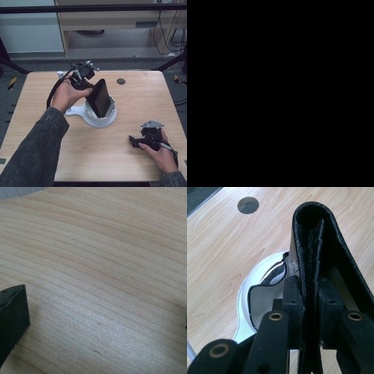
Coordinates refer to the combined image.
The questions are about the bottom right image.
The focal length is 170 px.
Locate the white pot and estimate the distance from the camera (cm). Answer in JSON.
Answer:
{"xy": [247, 300], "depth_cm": 21.2}

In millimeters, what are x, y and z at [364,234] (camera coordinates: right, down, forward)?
(179, -99, 352)

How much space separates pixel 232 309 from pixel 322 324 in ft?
0.861

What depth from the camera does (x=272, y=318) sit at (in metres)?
0.072

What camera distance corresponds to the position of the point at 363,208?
0.373 m

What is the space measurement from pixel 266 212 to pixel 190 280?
0.216 m

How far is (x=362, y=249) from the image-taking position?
34.1cm

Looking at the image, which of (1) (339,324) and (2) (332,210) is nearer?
(1) (339,324)

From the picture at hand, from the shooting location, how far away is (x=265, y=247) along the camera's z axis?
35.3 centimetres

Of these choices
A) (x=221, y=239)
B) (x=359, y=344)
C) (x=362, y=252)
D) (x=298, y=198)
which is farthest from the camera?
(x=298, y=198)

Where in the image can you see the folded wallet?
(318, 237)

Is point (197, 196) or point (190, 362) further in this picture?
point (197, 196)

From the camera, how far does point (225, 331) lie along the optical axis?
0.302 meters

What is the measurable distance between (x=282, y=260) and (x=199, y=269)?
209mm

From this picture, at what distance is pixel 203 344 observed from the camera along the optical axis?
29.8 centimetres

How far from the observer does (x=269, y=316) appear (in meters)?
0.073

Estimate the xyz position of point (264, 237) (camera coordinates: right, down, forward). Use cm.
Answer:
(-3.3, -9.0, 36.0)

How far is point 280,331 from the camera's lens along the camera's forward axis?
0.064 meters

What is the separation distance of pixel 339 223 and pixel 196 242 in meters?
0.310
